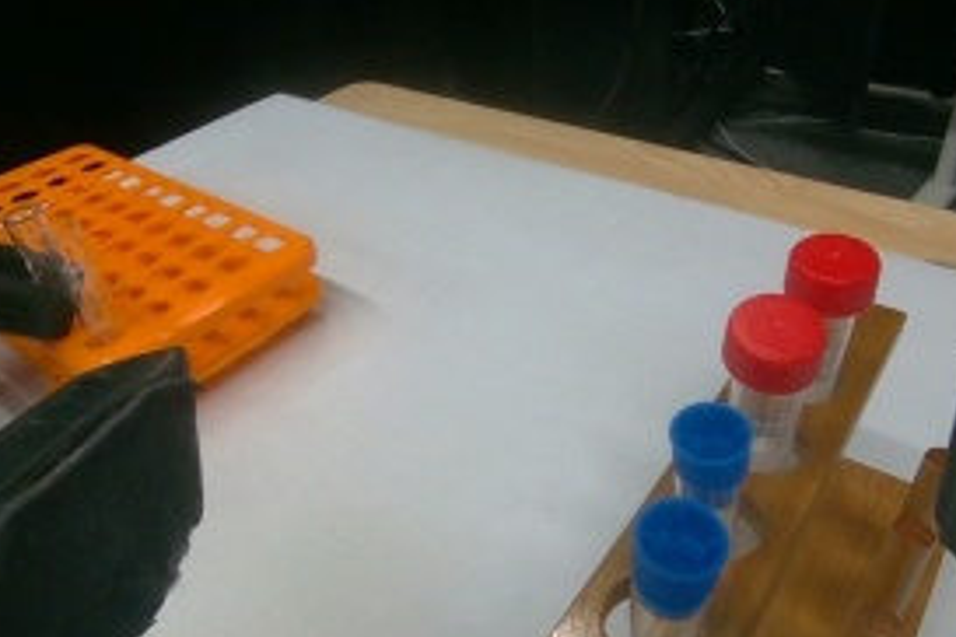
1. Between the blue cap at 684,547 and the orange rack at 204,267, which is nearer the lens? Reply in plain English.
Of the orange rack at 204,267 and the blue cap at 684,547, the one in front from the camera's view is the blue cap.
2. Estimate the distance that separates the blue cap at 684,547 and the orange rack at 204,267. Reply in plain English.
The 3D distance between the blue cap at 684,547 and the orange rack at 204,267 comes to 30.2 cm.
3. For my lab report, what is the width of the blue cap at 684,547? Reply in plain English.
The blue cap at 684,547 measures 1.5 cm across.
